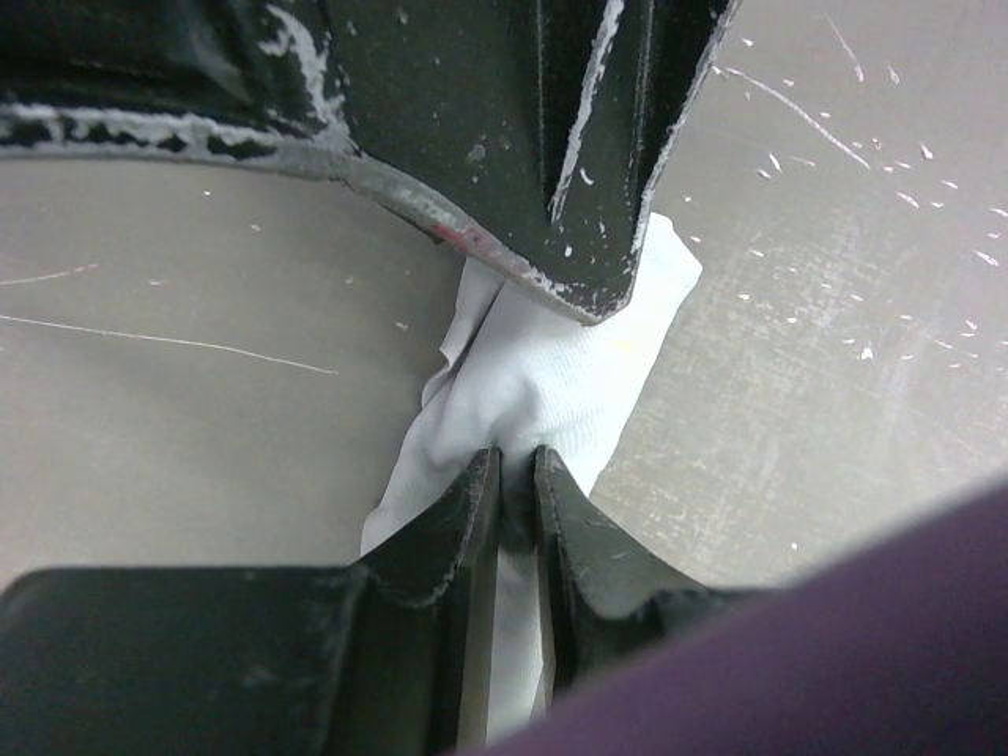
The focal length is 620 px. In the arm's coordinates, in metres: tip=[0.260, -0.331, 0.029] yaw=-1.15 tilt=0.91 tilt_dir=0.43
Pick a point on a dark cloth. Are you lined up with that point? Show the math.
Dark cloth: at (876, 657)
Going straight down, the gripper lands at: (516, 458)
Error right in the picture ≈ 0.022 m
Error up in the picture ≈ 0.001 m
Picture right, in the arm's axes = (cos(yaw), sin(yaw)) = (cos(-1.15), sin(-1.15)) = (0.408, -0.913)
Picture up, in the arm's axes = (-sin(yaw), cos(yaw)) = (0.913, 0.408)
Move = error right × picture right + error up × picture up = 0.022 × (0.408, -0.913) + 0.001 × (0.913, 0.408) = (0.010, -0.020) m
New position = tip + move = (0.260, -0.331) + (0.010, -0.020) = (0.270, -0.351) m
Length of the move = √(0.010² + (-0.020)²) = 0.022 m
Lined up (within 0.02 m)? 0.022 ≥ 0.02, so no
